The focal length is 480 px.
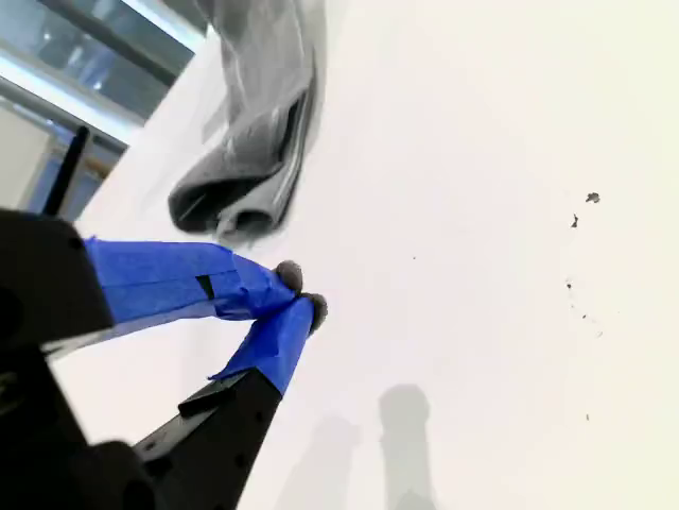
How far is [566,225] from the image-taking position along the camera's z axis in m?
0.16

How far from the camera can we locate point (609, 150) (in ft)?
0.52

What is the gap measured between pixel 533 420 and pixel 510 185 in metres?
0.09

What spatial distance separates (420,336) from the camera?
0.589 ft

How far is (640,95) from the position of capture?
15.8 cm

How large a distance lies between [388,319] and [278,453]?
0.242ft

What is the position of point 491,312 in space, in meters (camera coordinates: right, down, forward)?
(0.050, 0.020, 0.162)

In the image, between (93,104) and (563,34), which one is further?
(93,104)

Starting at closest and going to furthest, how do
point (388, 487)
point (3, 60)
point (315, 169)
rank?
point (388, 487), point (315, 169), point (3, 60)

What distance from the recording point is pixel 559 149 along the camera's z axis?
172mm

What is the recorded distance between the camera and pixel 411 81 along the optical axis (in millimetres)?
264

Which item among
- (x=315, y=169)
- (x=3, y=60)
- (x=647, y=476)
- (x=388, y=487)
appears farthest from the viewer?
(x=3, y=60)

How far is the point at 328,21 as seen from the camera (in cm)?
38.1

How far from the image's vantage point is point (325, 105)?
1.075 feet

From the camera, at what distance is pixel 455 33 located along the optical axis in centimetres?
25.4

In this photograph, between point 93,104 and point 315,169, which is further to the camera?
point 93,104

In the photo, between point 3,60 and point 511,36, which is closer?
point 511,36

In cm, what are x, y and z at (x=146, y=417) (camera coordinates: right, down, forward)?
(-11.7, 9.7, 28.6)

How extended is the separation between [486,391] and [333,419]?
2.63 inches

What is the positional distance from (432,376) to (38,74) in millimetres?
2513

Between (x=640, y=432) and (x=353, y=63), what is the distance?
0.911 feet

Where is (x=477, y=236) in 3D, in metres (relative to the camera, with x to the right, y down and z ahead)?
(0.051, -0.007, 0.181)
